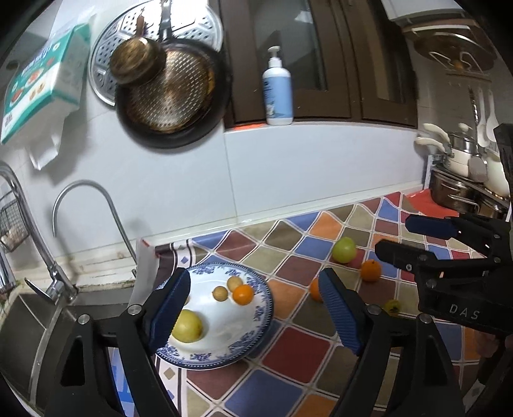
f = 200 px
- width (the orange at 243,294): 3.5 cm
- estimated depth of the diamond-patterned counter cover: 18.1 cm
- the pale round fruit at 188,329 z distance from camera: 21.9 cm
